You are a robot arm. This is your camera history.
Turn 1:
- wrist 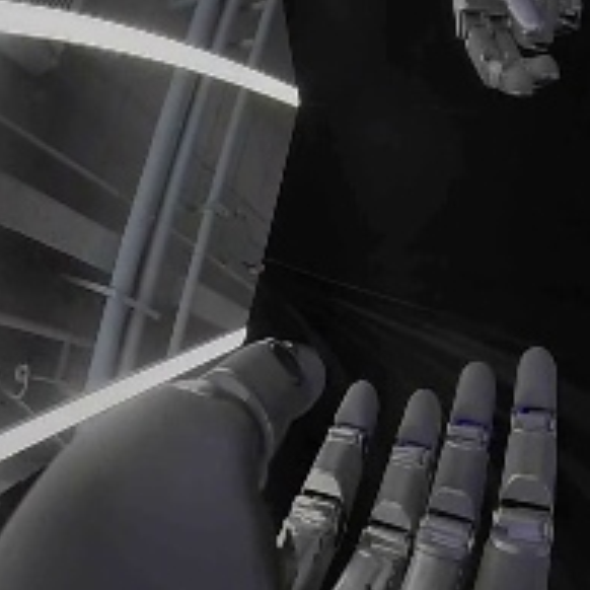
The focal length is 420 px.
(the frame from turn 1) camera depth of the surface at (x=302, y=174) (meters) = 1.60
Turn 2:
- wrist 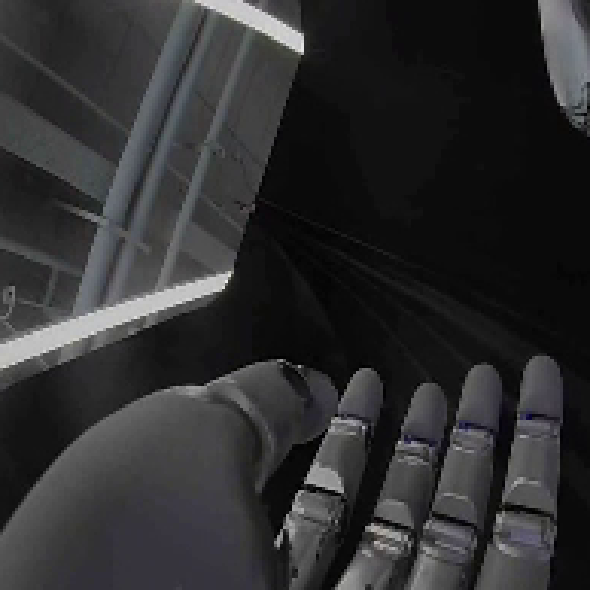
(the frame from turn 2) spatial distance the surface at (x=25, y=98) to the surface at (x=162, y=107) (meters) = 0.93
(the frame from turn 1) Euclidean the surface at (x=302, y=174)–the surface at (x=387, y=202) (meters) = 0.38
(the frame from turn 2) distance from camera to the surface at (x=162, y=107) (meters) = 2.62
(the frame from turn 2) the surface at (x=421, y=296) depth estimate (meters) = 1.17
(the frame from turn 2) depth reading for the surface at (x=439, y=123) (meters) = 1.26
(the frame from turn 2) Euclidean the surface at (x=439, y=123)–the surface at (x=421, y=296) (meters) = 0.45
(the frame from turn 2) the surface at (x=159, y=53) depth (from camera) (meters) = 2.63
